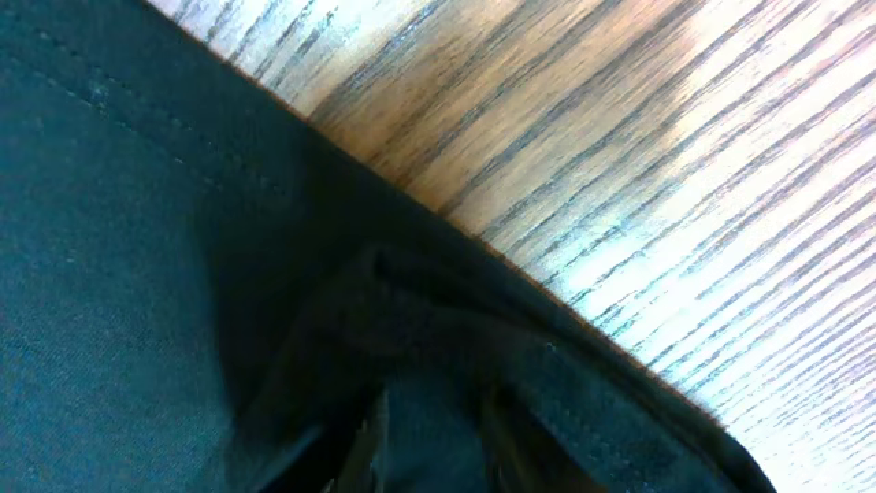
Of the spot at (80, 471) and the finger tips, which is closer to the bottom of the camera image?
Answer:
The spot at (80, 471)
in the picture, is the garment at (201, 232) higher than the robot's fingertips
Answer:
Yes
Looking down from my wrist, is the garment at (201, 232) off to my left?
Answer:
Yes
